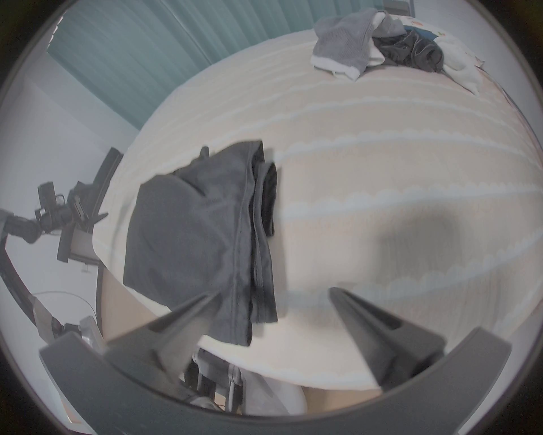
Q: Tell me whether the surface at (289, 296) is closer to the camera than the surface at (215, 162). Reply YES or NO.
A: YES.
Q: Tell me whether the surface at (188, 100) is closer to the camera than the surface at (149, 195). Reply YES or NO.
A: NO.
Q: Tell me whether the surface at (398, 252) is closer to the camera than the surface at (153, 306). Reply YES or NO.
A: YES.
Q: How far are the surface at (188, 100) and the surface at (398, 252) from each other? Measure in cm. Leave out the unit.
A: 76.9
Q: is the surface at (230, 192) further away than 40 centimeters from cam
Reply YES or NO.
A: NO.
